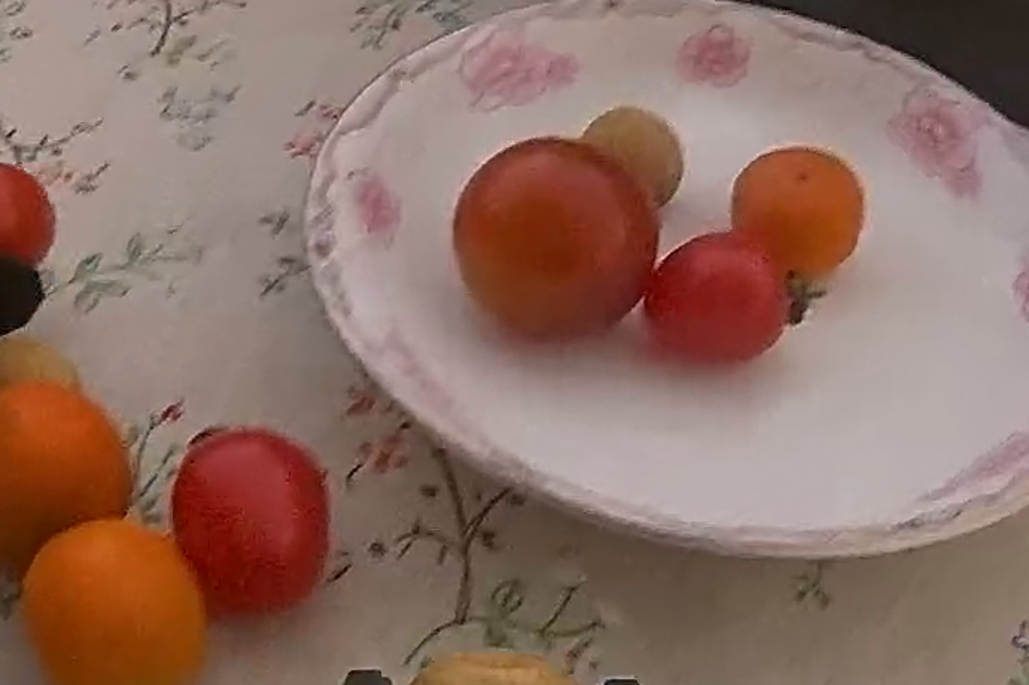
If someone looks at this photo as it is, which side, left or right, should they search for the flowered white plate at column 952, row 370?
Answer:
right
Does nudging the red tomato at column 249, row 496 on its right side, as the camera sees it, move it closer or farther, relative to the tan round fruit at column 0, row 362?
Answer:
closer
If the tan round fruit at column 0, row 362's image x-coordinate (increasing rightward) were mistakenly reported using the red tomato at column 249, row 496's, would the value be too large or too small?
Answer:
too large
